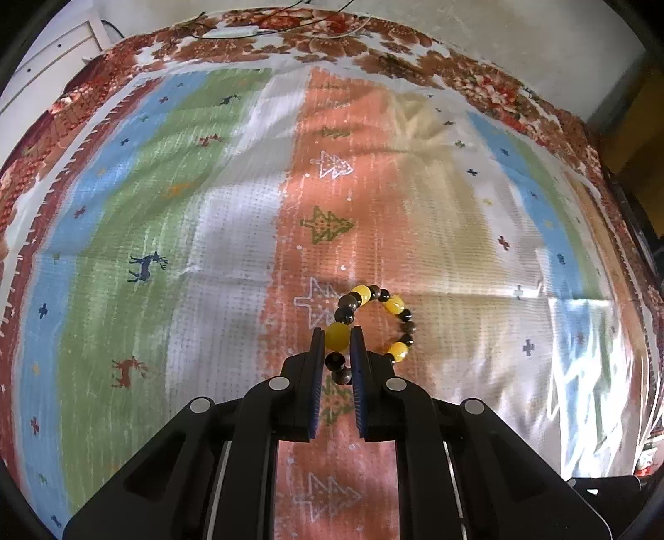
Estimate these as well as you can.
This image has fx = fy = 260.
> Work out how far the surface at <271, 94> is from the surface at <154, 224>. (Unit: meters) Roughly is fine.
roughly 0.24 m
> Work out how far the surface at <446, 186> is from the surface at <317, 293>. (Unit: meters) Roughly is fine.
roughly 0.20 m
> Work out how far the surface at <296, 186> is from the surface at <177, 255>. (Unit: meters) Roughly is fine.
roughly 0.12 m
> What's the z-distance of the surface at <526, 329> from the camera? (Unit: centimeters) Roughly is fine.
roughly 20 cm
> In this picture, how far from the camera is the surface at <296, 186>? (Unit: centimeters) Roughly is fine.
roughly 22 cm
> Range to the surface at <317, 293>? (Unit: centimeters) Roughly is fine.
roughly 18 cm
